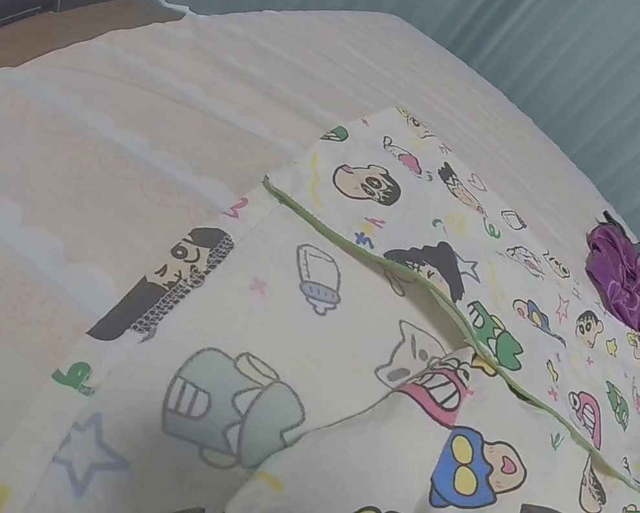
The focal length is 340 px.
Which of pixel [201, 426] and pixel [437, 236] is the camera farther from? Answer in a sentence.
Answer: Pixel [437, 236], it's more distant.
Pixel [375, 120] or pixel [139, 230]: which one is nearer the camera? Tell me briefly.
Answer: Looks like pixel [139, 230].
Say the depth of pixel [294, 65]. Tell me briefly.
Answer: Somewhere near 32.7 cm.
